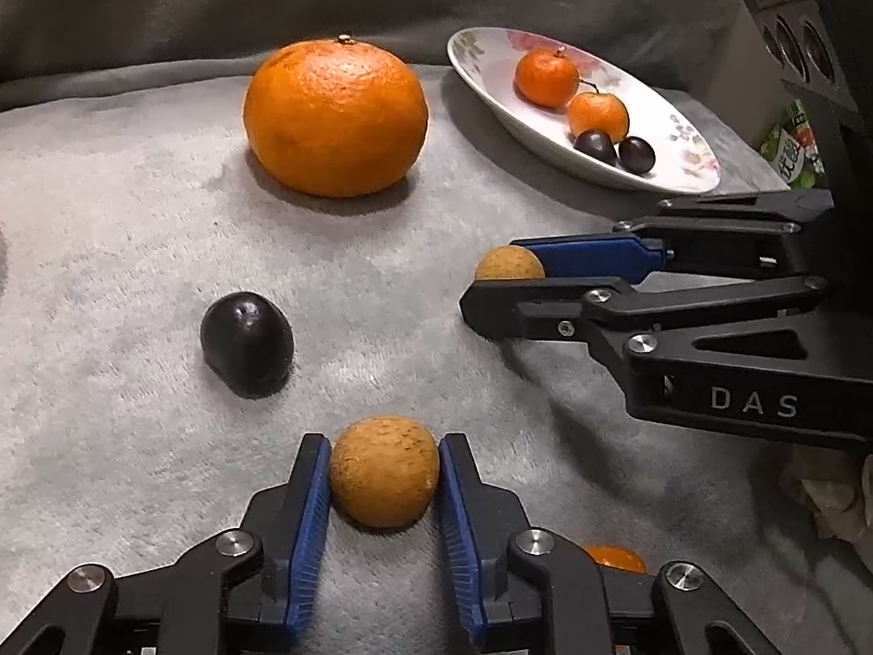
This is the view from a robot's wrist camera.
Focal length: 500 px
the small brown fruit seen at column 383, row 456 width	1.0 inches
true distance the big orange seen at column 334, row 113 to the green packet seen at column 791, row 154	31.8 inches
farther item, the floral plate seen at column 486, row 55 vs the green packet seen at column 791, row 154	the green packet
